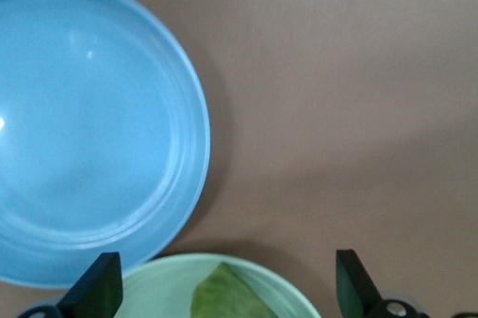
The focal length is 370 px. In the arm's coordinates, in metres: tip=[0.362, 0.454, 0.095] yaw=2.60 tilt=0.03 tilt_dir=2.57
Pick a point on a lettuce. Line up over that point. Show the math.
Lettuce: pixel (233, 315)
Spot straight below the gripper: (233, 193)
Offset right in the picture ~ -0.001 m
Offset up in the picture ~ -0.084 m
Picture right, in the arm's axes = (cos(yaw), sin(yaw)) = (cos(2.60), sin(2.60)) = (-0.857, 0.516)
Picture up, in the arm's axes = (-sin(yaw), cos(yaw)) = (-0.516, -0.857)
Move = offset right * picture right + offset up * picture up = -0.001 * (-0.857, 0.516) + (-0.084) * (-0.516, -0.857) = (0.044, 0.071) m
Target = tip + move = (0.362, 0.454) + (0.044, 0.071) = (0.406, 0.525) m
Length of the move = sqrt(0.044**2 + 0.071**2) = 0.084 m
Lined up already (within 0.02 m)? 0.084 >= 0.02, so no
